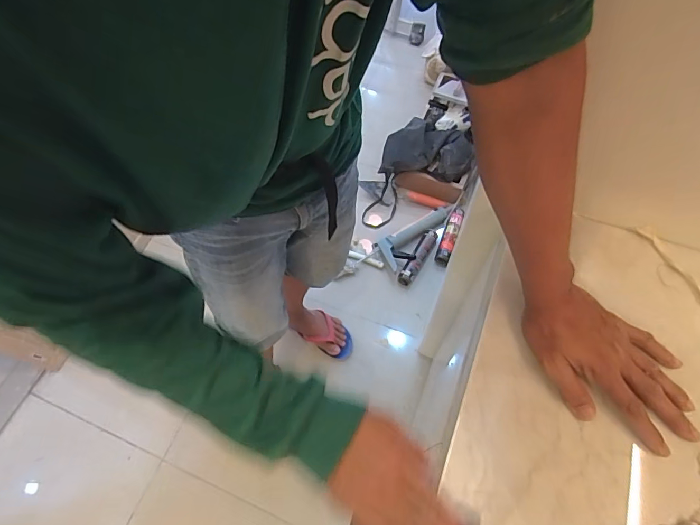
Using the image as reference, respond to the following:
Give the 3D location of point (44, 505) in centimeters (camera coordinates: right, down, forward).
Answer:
(-84.0, 66.9, 113.1)

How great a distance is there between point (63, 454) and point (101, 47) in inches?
54.40

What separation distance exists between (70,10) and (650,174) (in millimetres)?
516

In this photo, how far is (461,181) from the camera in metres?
1.419

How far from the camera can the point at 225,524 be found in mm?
1095

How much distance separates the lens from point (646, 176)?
0.448 meters

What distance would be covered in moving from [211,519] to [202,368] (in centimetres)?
98.2

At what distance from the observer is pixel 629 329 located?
17.01 inches

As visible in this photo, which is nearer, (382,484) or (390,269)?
(382,484)

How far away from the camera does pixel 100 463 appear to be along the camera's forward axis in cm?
116.8

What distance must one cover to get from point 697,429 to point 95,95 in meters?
0.568

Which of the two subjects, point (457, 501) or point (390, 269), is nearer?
point (457, 501)

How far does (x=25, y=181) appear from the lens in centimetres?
23.1

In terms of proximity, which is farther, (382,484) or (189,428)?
(189,428)

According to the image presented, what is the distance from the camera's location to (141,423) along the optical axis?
122.0 centimetres

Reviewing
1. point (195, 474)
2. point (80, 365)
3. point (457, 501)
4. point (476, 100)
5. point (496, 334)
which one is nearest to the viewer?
point (476, 100)

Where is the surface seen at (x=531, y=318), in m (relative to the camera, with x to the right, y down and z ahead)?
(0.191, 0.059, 0.435)

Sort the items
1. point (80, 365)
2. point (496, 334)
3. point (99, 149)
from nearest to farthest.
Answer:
1. point (99, 149)
2. point (496, 334)
3. point (80, 365)

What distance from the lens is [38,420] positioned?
1.219m

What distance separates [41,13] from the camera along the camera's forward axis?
180 millimetres

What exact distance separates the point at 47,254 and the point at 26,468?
4.268 ft

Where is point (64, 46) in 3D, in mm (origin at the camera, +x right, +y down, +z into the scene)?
(-133, -101, 192)

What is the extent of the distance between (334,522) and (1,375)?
107.1 centimetres
